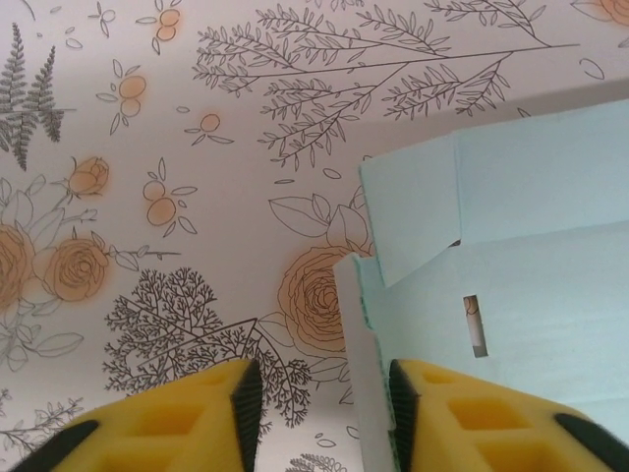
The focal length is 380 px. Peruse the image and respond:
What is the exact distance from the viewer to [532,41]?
5.87 inches

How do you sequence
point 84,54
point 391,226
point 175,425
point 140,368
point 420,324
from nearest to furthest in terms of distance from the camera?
1. point 175,425
2. point 391,226
3. point 420,324
4. point 140,368
5. point 84,54

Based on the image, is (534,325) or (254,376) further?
(534,325)

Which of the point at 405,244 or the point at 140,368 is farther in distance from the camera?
the point at 140,368

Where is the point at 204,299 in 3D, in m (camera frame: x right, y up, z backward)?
(-0.044, -0.024, -0.148)

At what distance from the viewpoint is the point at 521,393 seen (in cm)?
7.0

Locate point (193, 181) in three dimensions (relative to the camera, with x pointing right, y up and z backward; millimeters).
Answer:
(-51, 23, -158)

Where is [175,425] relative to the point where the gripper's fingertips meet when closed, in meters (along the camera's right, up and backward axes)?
(-0.029, -0.001, 0.022)

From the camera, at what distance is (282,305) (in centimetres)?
14.3

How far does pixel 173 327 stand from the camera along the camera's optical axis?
5.79 inches

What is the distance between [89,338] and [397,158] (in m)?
0.137

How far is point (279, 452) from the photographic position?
133 mm

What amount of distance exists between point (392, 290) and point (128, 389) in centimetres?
10.7

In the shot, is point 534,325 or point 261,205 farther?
point 261,205

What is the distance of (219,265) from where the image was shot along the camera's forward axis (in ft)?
0.490

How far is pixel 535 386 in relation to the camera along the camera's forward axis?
12.6 centimetres

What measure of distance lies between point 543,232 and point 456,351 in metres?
0.050

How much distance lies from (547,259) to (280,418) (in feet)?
0.354

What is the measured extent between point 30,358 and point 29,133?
10.0cm

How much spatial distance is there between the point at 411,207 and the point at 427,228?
0.011 m

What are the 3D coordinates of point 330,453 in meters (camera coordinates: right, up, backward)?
(0.004, -0.075, -0.131)

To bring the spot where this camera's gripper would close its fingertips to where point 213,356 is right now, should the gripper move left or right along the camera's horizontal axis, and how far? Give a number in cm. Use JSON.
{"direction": "left", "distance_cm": 4.1}

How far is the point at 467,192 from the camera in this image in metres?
0.121

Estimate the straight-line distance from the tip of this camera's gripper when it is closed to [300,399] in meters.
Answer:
0.049

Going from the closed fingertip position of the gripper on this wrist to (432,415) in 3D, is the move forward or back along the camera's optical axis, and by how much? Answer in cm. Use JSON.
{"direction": "back", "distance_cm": 3.1}

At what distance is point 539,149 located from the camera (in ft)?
0.382

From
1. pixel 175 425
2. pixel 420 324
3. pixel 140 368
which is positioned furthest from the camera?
pixel 140 368
